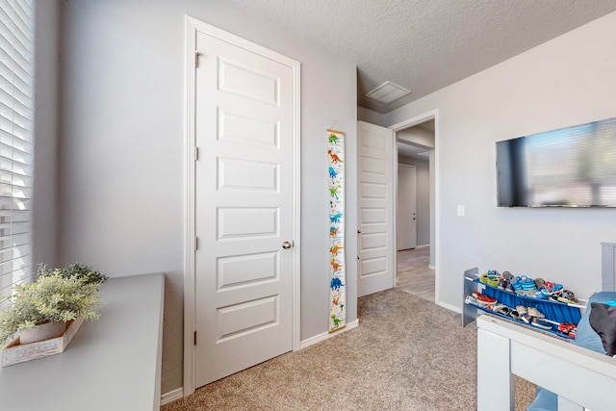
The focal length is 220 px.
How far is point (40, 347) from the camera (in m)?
0.614
